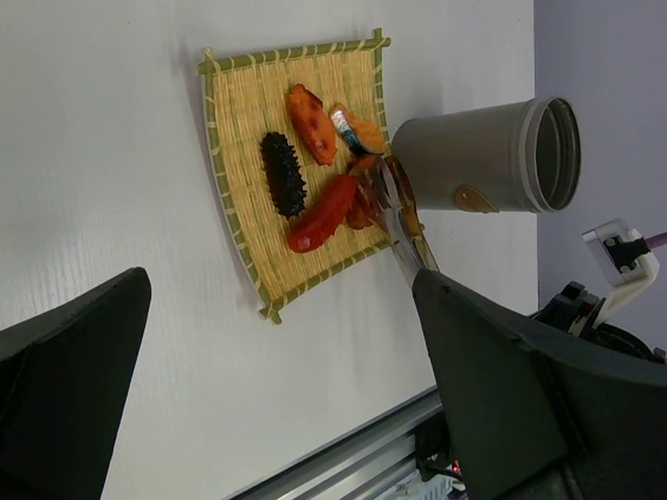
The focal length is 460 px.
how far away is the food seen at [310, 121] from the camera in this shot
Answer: About 40.0 cm.
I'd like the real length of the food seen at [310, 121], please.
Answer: Roughly 7.5 cm.
